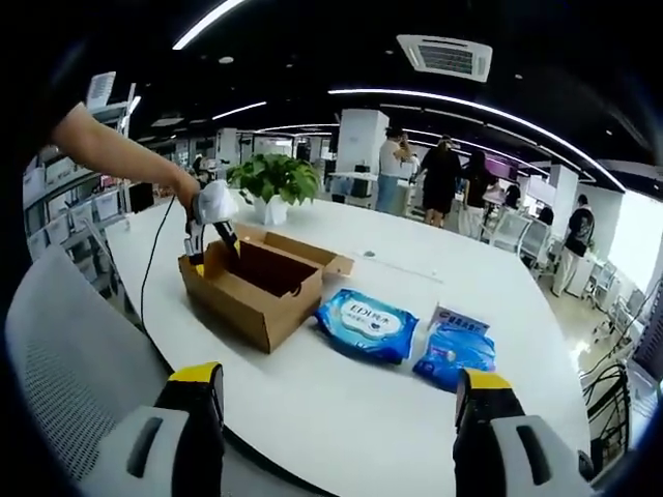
Query: Find the real distance, not the image one, between the point at column 333, row 242 and the white table at column 342, row 404.
1: 0.05 meters
2: 0.57 meters
3: 0.26 meters
4: 0.12 meters
Result: 2
Query: Does the white table at column 342, row 404 appear deeper in the image than the point at column 295, row 138?
1: No
2: Yes
Result: 1
Query: Tell me how far it is between the point at column 244, row 182 and the point at column 189, row 155.
1: 6.34 meters
2: 25.62 meters
3: 16.08 meters
4: 10.09 meters
Result: 1
Query: Let me know the depth of the point at column 387, row 169.
1: 2.64 meters
2: 4.13 meters
3: 6.46 meters
4: 1.69 meters
Result: 1
Query: Between the point at column 213, row 351 and the point at column 463, row 99, how far is it?
1: 8.00 meters
2: 4.73 meters
Result: 2
Query: Find the depth of the point at column 213, row 351.
1: 0.54 meters
2: 0.31 meters
Result: 2
Query: the point at column 333, row 242 or the point at column 189, row 155 nearer to camera
1: the point at column 189, row 155
2: the point at column 333, row 242
Result: 2
